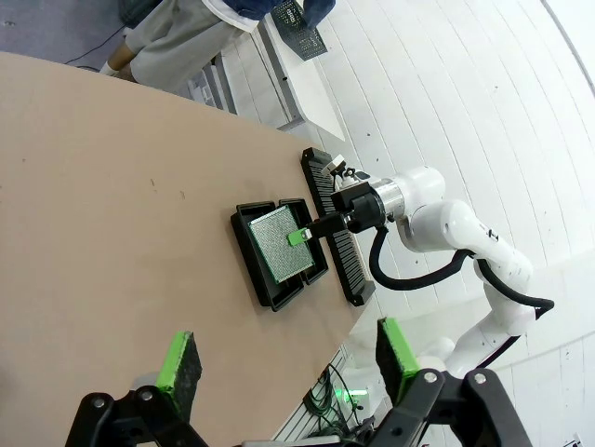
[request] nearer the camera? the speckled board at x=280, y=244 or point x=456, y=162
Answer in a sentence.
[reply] The speckled board at x=280, y=244 and point x=456, y=162 differ in depth, and the closer of them is the speckled board at x=280, y=244.
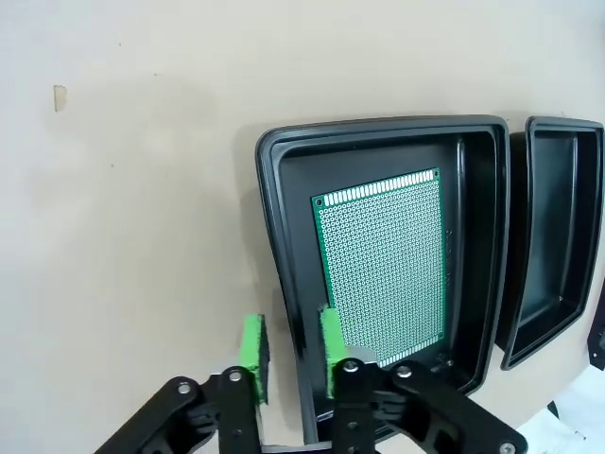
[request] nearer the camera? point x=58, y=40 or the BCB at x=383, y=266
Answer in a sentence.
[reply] Point x=58, y=40 and the BCB at x=383, y=266 differ in depth, and the closer of them is point x=58, y=40.
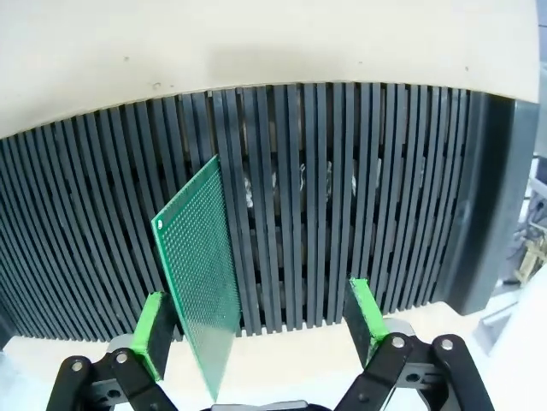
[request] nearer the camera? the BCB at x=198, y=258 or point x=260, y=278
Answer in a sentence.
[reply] The BCB at x=198, y=258 and point x=260, y=278 differ in depth, and the closer of them is the BCB at x=198, y=258.
